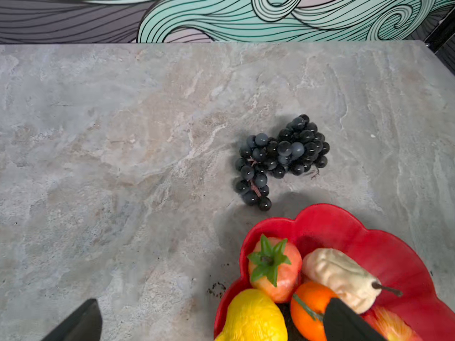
how far r the fingers from the red scalloped fruit bowl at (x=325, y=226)
Use cm. -> about 24.0 cm
